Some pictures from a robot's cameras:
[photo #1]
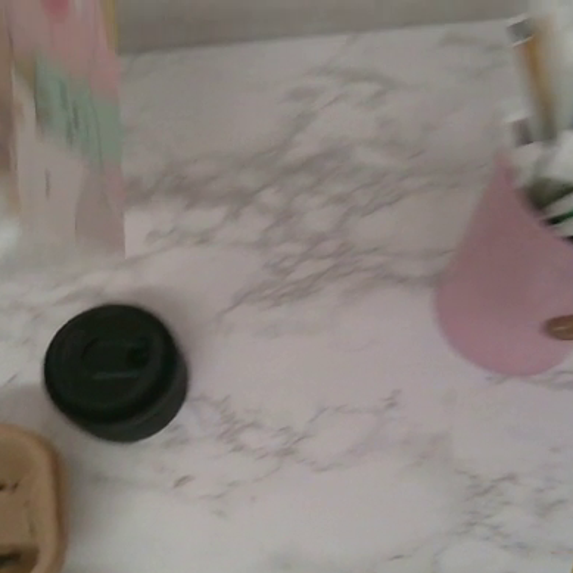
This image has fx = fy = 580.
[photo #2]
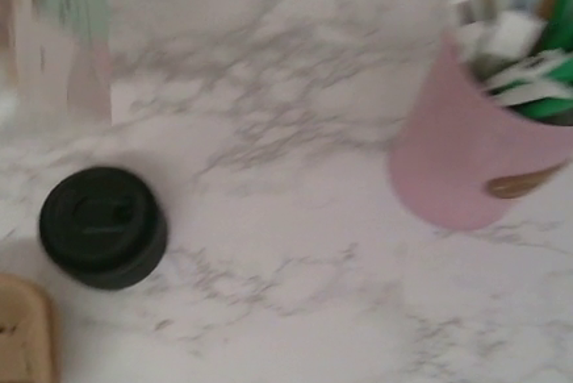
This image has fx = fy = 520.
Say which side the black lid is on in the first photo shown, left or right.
Left.
